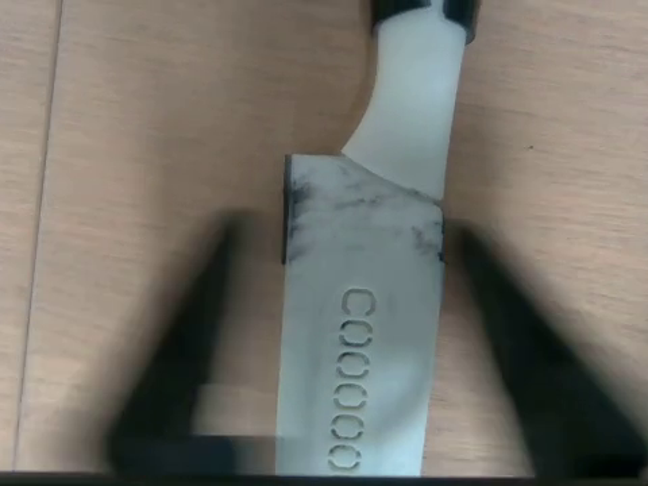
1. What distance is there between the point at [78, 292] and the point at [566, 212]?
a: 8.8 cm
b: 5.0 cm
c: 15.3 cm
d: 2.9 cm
c: 15.3 cm
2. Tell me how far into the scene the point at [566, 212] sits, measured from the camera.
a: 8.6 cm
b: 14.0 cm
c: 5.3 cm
b: 14.0 cm
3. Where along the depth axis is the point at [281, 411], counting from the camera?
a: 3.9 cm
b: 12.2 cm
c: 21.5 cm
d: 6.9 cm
b: 12.2 cm
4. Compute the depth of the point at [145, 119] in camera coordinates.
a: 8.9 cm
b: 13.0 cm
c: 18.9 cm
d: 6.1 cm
b: 13.0 cm
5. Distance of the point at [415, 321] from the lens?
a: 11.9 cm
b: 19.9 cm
a: 11.9 cm
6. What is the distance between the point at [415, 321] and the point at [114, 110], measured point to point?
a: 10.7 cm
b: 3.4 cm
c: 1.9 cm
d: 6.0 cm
a: 10.7 cm
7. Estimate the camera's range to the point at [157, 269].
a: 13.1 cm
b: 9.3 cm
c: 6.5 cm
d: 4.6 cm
a: 13.1 cm
